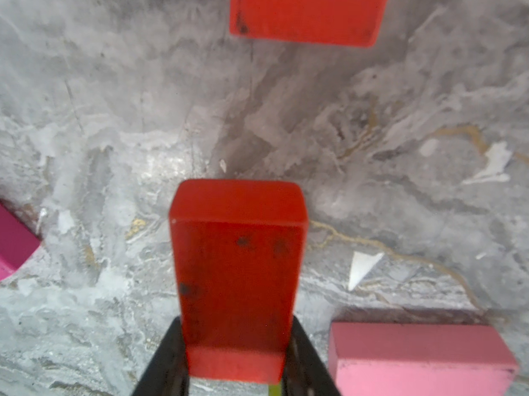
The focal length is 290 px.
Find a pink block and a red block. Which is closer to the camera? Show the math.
Pink block: pixel (393, 364), depth ≈ 10.3 cm
Red block: pixel (240, 222), depth ≈ 5.9 cm
Compare the depths: 5.9 < 10.3
Answer: red block
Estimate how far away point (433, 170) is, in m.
0.083
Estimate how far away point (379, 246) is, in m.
0.097
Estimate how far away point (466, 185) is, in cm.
8.4
